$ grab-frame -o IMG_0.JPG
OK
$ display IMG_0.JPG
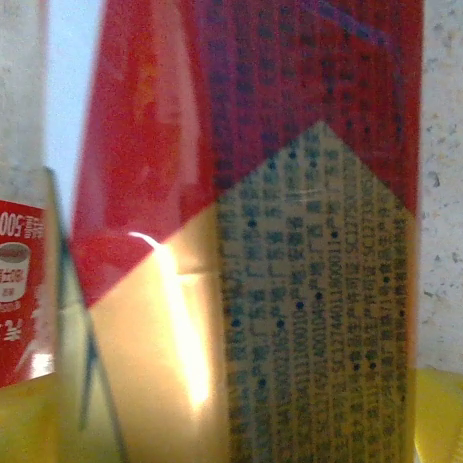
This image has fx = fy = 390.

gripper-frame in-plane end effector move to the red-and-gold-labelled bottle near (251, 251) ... right by 0.0 cm / up by 4.8 cm
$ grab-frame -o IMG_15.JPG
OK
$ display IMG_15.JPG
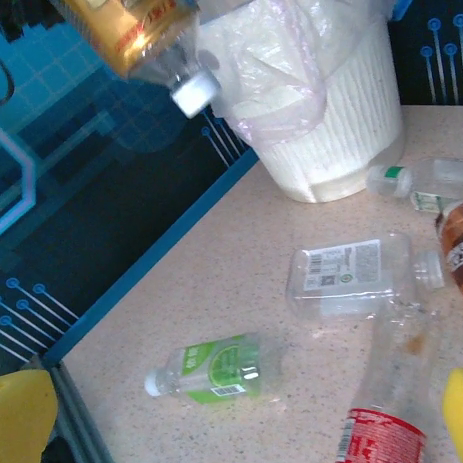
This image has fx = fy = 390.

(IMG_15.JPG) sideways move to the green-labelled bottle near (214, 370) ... left by 3.1 cm
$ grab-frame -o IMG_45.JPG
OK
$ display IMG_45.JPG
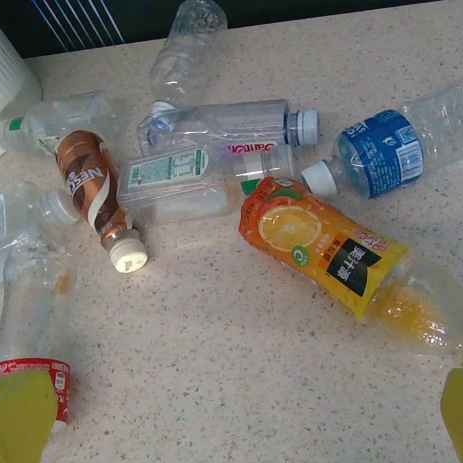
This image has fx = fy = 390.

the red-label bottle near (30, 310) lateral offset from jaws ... left by 17.7 cm
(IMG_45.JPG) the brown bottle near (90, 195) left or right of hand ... left
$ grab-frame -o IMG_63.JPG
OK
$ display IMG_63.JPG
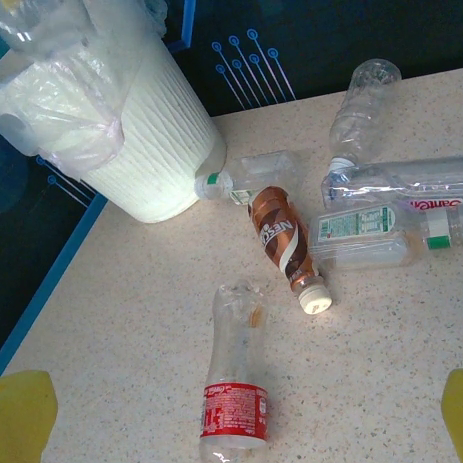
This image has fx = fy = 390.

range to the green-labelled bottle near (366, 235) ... 38.0 cm
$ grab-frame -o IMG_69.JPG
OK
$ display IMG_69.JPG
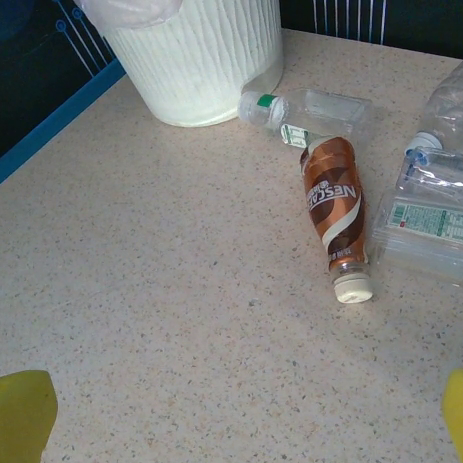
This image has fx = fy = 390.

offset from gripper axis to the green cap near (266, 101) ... right by 2.7 cm / up by 1.8 cm
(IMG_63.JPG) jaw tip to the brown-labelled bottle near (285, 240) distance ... 35.0 cm
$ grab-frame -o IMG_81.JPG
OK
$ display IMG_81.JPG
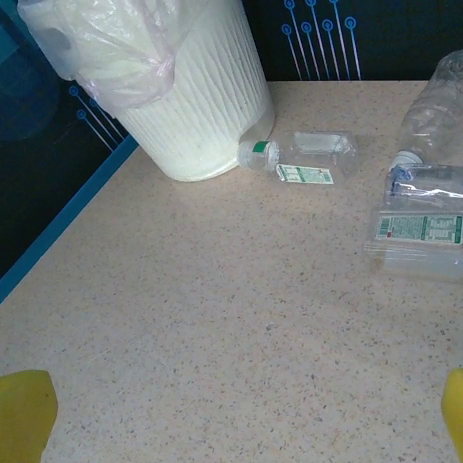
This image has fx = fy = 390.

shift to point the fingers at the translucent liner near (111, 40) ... left by 14.6 cm / up by 8.4 cm
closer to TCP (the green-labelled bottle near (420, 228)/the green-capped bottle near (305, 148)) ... the green-labelled bottle
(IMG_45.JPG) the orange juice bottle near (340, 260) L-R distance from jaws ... right by 6.5 cm
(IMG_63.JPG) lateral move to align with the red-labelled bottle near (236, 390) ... left by 0.7 cm
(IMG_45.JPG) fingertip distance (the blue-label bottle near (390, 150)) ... 25.7 cm
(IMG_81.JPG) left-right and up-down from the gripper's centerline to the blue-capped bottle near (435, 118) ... right by 21.2 cm / up by 0.7 cm
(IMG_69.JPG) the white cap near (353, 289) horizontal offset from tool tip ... right by 9.4 cm
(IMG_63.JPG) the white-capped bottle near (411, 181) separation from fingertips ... 36.1 cm
